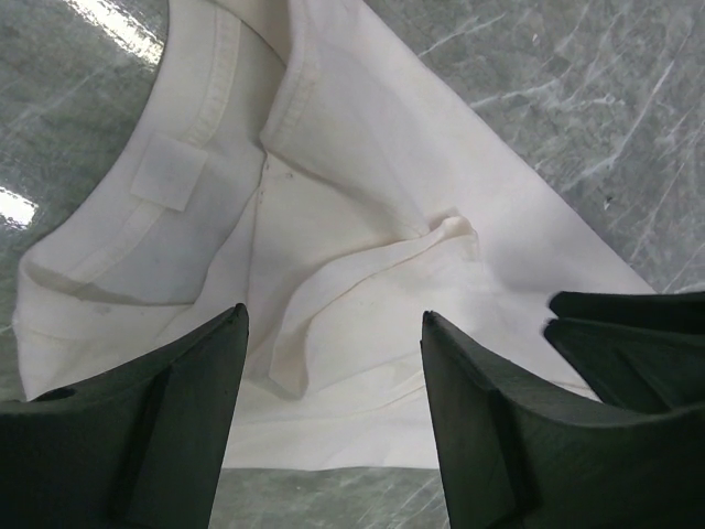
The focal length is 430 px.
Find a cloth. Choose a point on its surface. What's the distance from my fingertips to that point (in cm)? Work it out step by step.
Where the fingertips would meet: at (333, 318), depth ≈ 14.9 cm
Cloth: at (302, 176), depth ≈ 23.3 cm
Forward = object depth − fingertip depth = 23.3 − 14.9 = 8.4 cm
Right of the fingertips ≈ -2.0 cm
Down from the fingertips ≈ -6.6 cm
Distance = √(forward² + right² + down²) = √(8.4² + (-2.0)² + (-6.6)²) = 10.9 cm
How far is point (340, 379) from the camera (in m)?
0.298
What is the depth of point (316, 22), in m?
0.207
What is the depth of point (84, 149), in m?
0.182
